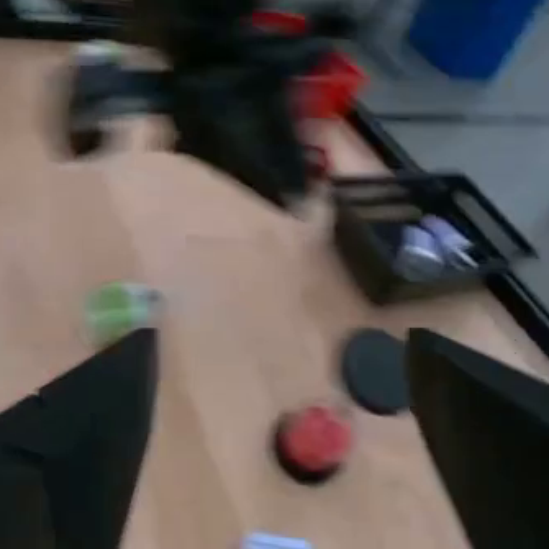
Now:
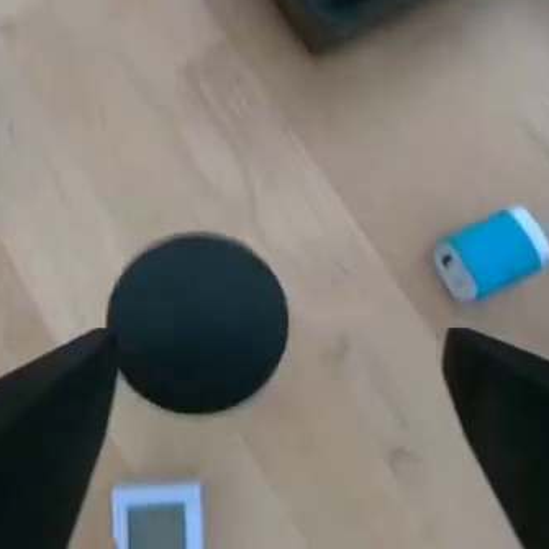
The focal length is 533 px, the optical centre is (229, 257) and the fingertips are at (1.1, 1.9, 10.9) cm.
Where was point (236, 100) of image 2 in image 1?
[330, 315]
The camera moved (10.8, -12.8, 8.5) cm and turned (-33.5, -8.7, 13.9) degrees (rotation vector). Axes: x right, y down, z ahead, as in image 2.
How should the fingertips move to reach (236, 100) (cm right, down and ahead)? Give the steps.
Same point in image 1: (330, 315)
Lens distortion: small
With the camera's turn undone = (330, 315) rotated by (33.5, 8.7, -13.9) degrees = (409, -65)
Disparity in x = 409 - 236 = 173 px
Pixels from centre = 409 - 229 = 180 px
Depth = (focal length × move right - pixels from centre × move ahead) / disparity = (533 × 10.8 - 180 × 8.5) / 173 = (5756.4 - 1530) / 173 = 4226.4 / 173 = 24.4 cm
Right of the camera = (x - centre x) × depth / focal length = (236 - 229) × 24.4 / 533 = 0.3 cm
Down from the camera = (y - centre y) × depth / focal length = (100 - 257) × 24.4 / 533 = -7.2 cm
From the fingertips = (right, down, depth) - fingertips = (0.3, -7.2, 24.4) - (1.1, 1.9, 10.9) = (-0.8, -9.1, 13.5) cm
Between the fingers? no
